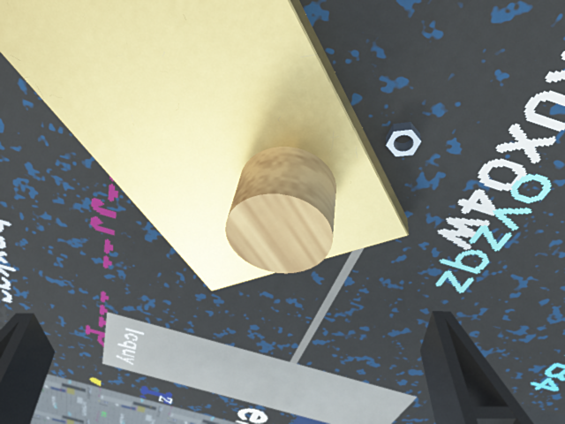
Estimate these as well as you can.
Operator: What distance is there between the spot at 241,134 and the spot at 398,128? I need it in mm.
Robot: 51
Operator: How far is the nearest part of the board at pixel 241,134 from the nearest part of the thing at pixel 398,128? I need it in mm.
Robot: 6
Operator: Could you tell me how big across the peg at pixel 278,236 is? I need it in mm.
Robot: 34
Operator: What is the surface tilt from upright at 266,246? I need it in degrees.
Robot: 90
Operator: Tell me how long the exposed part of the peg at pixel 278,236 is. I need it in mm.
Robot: 25
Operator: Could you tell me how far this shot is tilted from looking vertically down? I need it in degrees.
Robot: 41
